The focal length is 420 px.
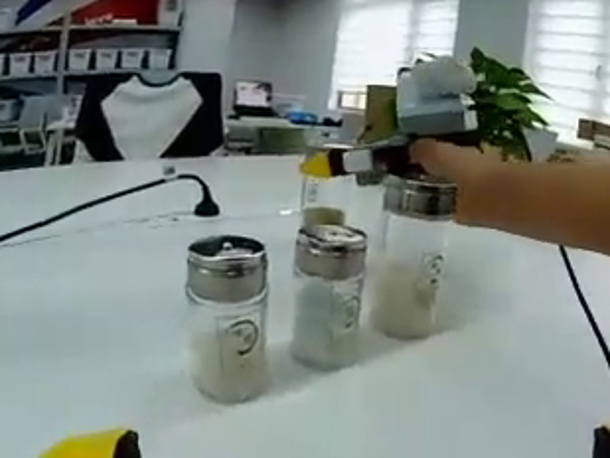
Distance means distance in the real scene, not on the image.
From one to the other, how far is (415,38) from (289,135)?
1.353 metres

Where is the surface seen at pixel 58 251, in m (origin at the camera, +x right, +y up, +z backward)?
(-0.288, -0.021, -0.420)

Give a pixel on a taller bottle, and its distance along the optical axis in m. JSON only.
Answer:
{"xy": [413, 257], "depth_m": 0.288}

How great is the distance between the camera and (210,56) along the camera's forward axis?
4755 millimetres

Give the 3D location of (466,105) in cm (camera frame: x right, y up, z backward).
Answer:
(14.5, 11.6, -35.1)

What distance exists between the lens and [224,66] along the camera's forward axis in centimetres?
487.5

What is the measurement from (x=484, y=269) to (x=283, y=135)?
3.153 m

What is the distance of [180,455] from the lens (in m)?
0.182

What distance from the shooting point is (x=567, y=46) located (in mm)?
2008

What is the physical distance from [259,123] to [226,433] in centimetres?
298.8

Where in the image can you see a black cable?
[42, 222]

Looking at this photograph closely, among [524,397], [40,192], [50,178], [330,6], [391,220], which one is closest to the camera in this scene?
[524,397]

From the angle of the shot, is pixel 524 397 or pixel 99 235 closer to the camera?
pixel 524 397

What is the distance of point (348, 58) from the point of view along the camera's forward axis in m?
4.005

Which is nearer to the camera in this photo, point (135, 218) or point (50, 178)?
point (135, 218)

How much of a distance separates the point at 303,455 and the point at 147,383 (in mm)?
108

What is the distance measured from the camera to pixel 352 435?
0.673ft

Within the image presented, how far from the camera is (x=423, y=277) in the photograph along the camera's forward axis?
0.291 metres

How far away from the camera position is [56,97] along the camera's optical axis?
3783 millimetres
